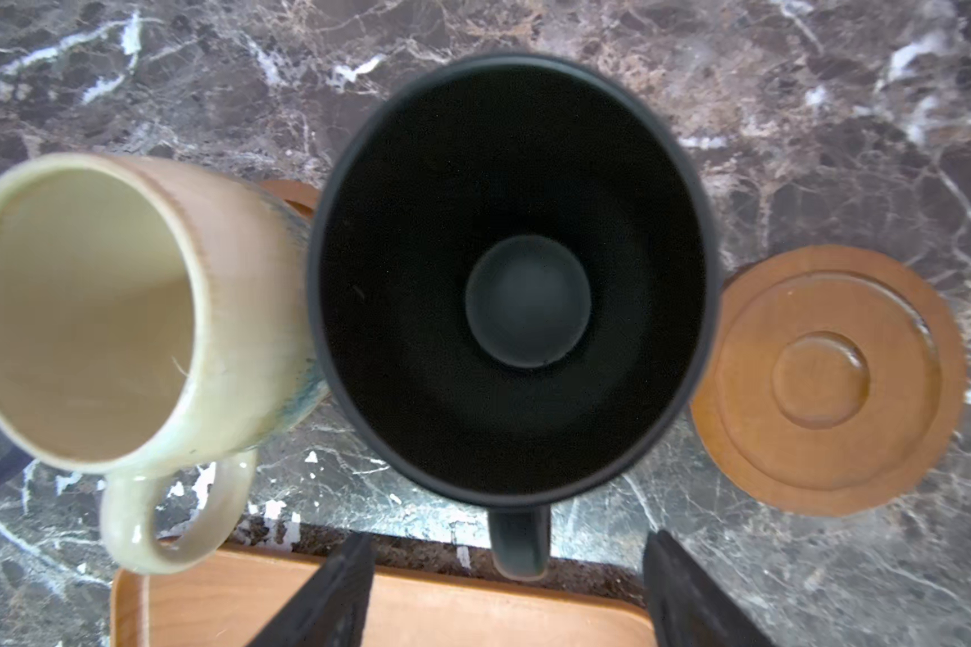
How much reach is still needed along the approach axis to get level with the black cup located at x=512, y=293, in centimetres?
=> approximately 10.6 centimetres
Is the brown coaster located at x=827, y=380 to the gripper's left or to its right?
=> right
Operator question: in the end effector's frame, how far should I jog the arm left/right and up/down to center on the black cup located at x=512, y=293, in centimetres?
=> right 0.6 centimetres, then up 2.5 centimetres
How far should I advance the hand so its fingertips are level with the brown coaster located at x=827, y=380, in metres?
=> approximately 0.077 metres
